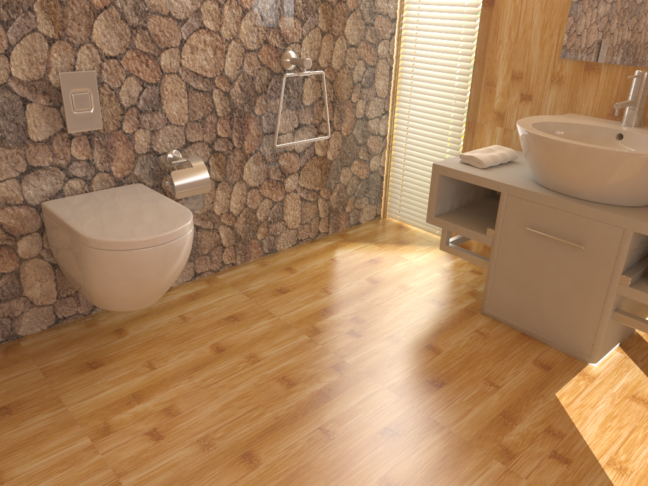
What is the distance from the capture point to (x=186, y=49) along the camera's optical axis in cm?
211

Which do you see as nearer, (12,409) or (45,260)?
(12,409)

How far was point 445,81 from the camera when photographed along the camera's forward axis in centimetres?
278

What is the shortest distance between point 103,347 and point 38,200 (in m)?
0.56

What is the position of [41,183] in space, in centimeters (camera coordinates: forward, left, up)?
(191, 96, 20)

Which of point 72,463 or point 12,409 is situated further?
point 12,409

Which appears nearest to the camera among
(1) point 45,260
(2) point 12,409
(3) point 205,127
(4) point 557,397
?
(2) point 12,409

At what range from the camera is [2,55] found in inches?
67.5

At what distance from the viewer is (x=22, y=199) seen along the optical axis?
189 centimetres

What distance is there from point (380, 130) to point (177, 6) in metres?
1.31

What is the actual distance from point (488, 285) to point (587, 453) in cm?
79

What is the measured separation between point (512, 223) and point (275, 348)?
3.31 ft

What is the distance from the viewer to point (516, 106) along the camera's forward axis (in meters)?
2.52

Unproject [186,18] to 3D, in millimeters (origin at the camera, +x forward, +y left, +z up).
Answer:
(2076, 507, 830)

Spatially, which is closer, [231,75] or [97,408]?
[97,408]

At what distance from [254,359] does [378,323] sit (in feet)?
1.76

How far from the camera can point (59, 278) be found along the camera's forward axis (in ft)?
6.78

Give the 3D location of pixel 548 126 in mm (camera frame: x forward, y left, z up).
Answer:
(2199, -881, 455)

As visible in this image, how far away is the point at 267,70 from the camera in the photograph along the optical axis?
7.86 feet

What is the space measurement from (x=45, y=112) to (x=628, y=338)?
2.29 m

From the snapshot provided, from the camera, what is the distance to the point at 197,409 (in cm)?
175

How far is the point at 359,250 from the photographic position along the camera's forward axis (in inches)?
113

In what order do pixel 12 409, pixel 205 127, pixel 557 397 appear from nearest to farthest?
1. pixel 12 409
2. pixel 557 397
3. pixel 205 127
